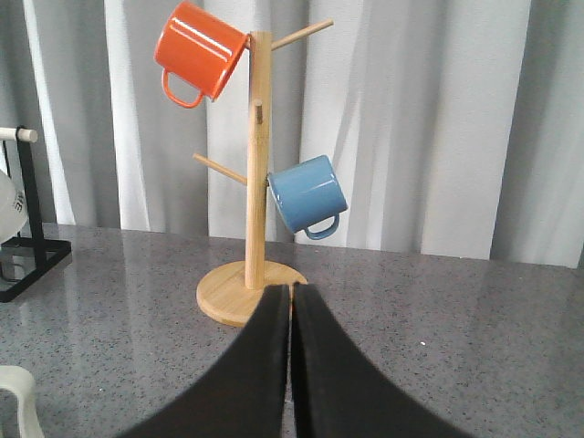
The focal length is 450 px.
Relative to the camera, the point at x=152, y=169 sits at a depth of 66.3 cm.
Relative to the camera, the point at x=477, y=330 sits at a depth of 48.5 cm.
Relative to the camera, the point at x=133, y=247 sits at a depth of 62.8 cm.
